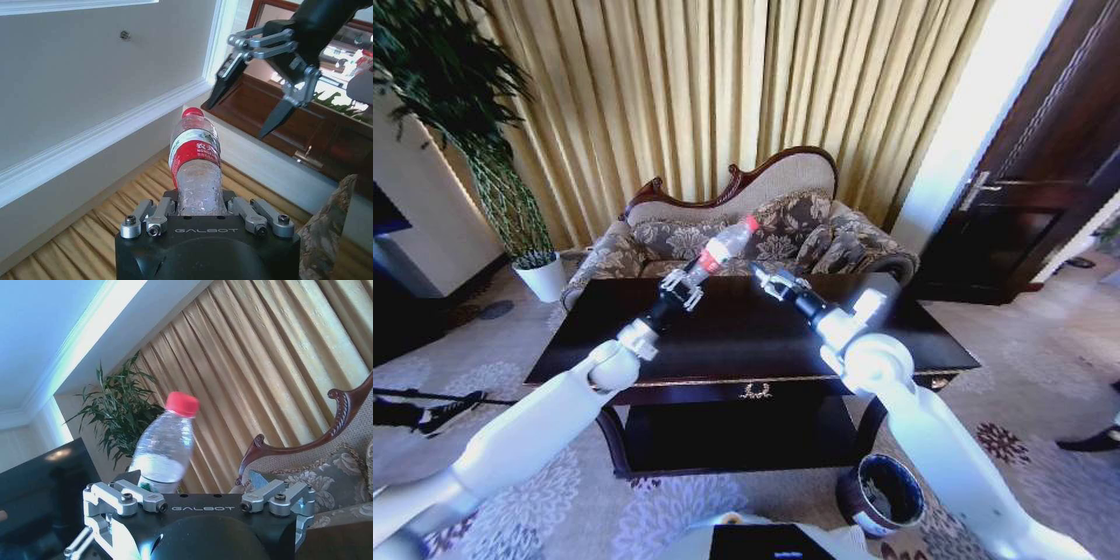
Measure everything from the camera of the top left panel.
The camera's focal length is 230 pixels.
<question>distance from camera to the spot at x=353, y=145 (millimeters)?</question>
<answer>1666 millimeters</answer>
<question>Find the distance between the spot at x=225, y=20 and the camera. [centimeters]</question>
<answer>200.3 centimeters</answer>
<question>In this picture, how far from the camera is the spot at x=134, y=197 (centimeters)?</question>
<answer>210.9 centimeters</answer>
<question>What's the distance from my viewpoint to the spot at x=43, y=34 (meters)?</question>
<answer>1.072 meters</answer>
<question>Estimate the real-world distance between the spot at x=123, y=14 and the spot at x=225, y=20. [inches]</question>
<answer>40.1 inches</answer>
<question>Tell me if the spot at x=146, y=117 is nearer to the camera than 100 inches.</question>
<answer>yes</answer>
